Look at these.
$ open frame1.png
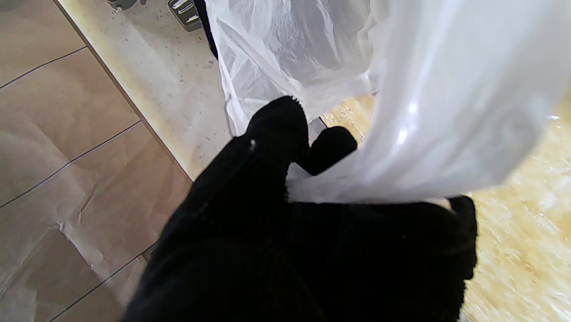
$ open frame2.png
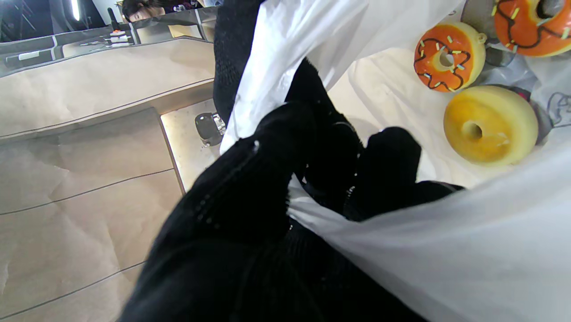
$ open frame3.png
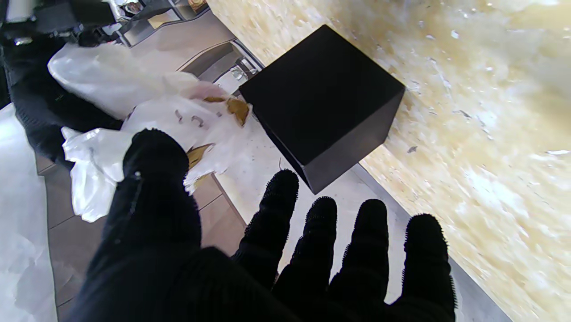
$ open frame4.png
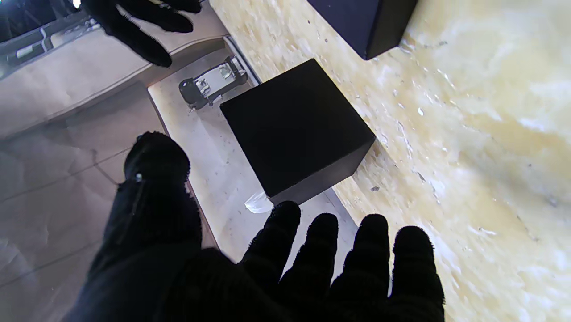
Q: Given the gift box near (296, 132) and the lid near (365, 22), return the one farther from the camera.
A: gift box
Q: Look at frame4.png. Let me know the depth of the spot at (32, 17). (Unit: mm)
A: 2960
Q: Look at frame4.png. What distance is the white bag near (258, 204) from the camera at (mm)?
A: 282
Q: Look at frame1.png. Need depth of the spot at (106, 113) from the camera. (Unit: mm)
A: 516
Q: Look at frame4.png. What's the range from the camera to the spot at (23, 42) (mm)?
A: 827
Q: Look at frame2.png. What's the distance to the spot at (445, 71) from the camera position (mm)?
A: 229
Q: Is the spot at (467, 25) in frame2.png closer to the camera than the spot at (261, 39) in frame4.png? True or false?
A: True.
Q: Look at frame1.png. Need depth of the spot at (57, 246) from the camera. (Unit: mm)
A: 446
